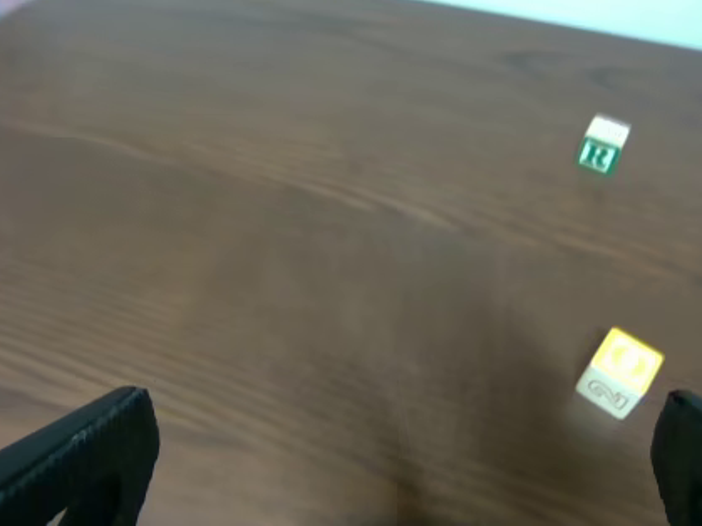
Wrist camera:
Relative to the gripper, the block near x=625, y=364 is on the right.
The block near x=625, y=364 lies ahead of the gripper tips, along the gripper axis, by 16 centimeters.
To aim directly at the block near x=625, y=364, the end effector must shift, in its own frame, down.
